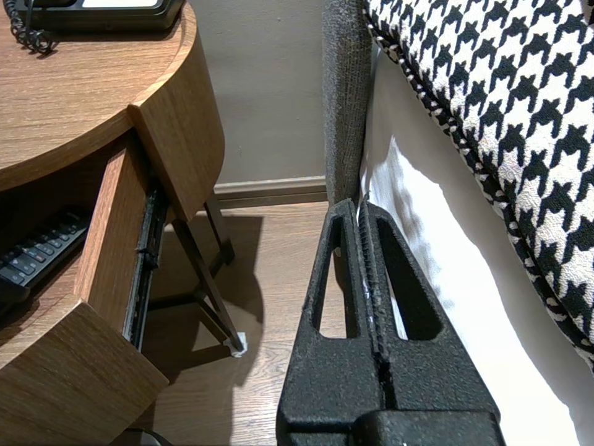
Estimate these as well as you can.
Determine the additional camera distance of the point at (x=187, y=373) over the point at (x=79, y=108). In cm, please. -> 70.3
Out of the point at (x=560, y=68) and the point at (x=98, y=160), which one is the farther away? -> point at (x=98, y=160)
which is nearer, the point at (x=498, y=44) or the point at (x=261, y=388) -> point at (x=498, y=44)
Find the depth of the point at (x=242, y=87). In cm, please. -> 92.5
